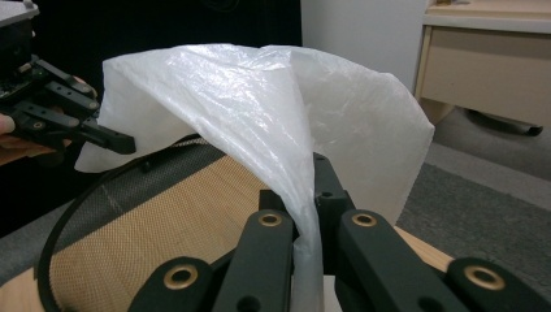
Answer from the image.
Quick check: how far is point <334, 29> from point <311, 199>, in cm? 168.7
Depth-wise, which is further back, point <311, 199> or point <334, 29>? point <334, 29>
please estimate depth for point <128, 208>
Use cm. 150.5
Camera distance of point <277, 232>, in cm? 6.6
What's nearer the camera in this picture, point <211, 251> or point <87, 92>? point <87, 92>
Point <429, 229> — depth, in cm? 116.4
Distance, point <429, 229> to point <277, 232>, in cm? 130.3
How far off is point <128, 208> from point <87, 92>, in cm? 143.6
